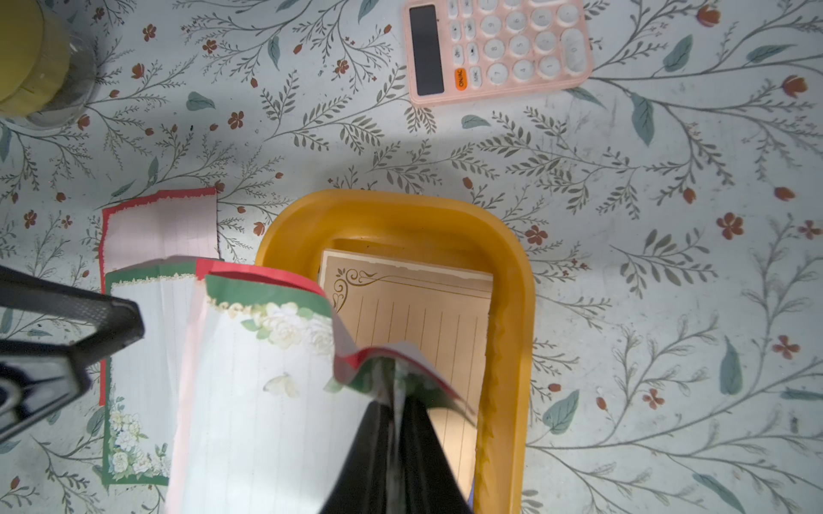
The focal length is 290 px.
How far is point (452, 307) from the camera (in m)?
0.209
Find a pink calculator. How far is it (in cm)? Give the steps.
Pixel: (484, 49)
Endpoints: (406, 54), (588, 39)
Span in pixels = √((588 - 406)² + (54 - 39)²) = 183 px
Actual span ≈ 14.2 cm
Depth = focal length · actual span / span in pixels = 290 · 14.2 / 183 = 22.5 cm
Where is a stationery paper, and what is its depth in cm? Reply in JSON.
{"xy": [418, 304], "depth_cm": 21.5}
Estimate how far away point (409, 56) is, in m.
0.238
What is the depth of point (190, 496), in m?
0.111
